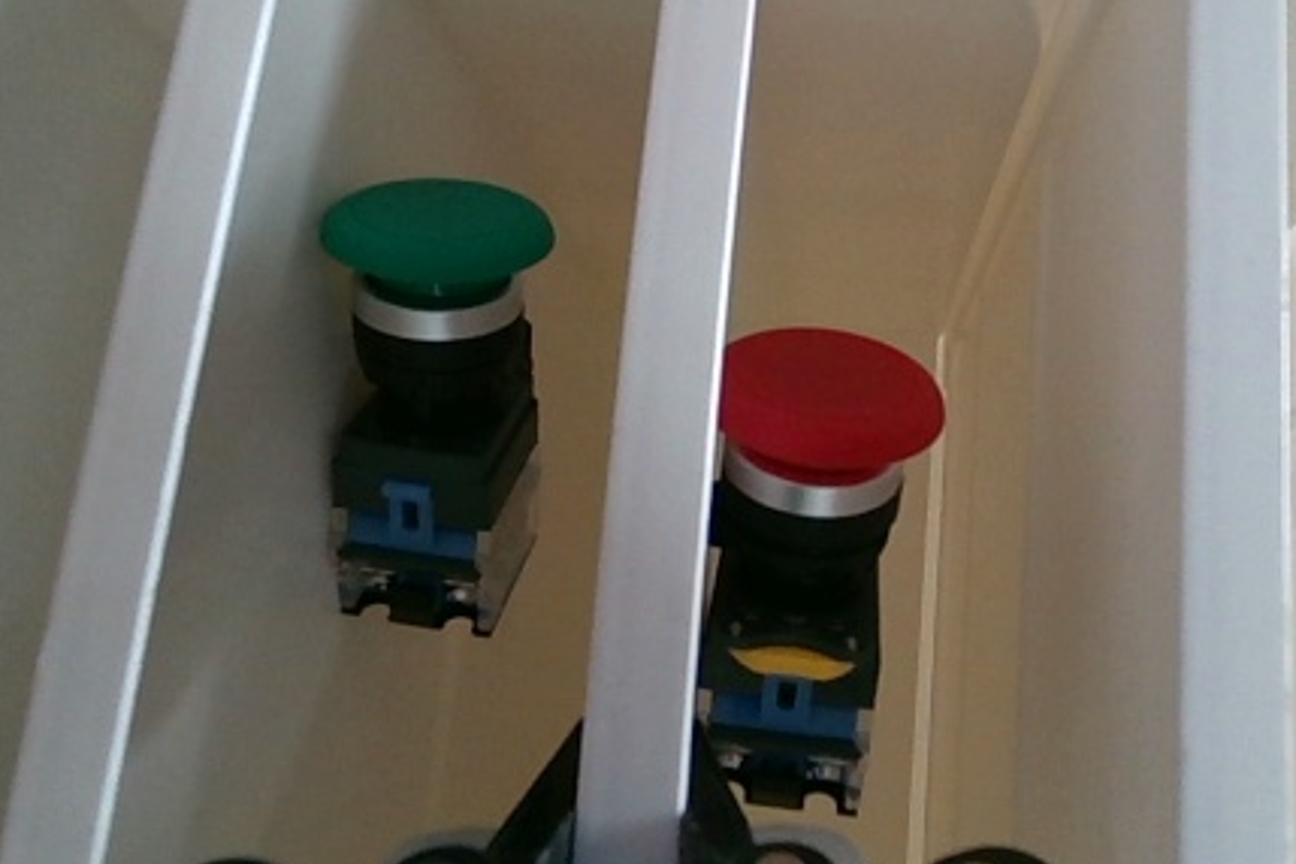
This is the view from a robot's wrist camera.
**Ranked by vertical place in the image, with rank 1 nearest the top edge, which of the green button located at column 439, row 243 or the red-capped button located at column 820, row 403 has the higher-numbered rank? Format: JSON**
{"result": "the red-capped button"}

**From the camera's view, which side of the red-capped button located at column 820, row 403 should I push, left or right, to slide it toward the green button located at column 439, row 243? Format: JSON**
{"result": "right"}

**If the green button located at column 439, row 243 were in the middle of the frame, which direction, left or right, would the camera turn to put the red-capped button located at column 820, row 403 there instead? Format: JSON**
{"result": "right"}

